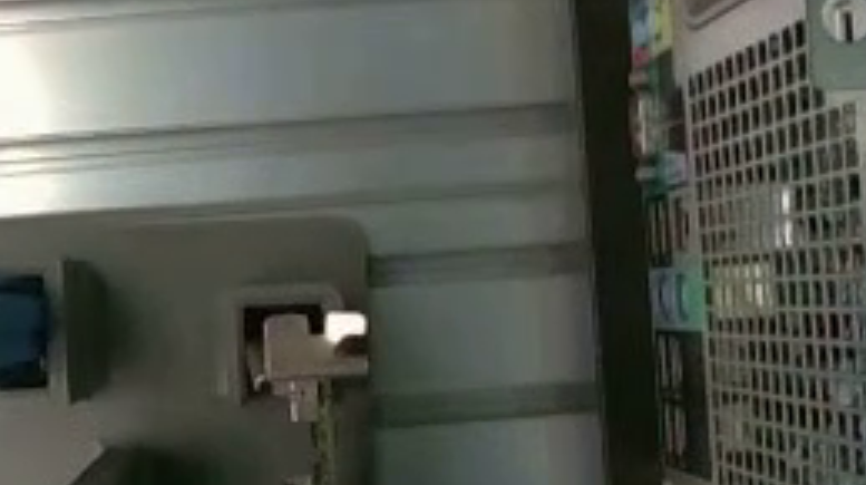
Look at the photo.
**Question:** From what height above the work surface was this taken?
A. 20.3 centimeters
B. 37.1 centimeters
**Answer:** B. 37.1 centimeters

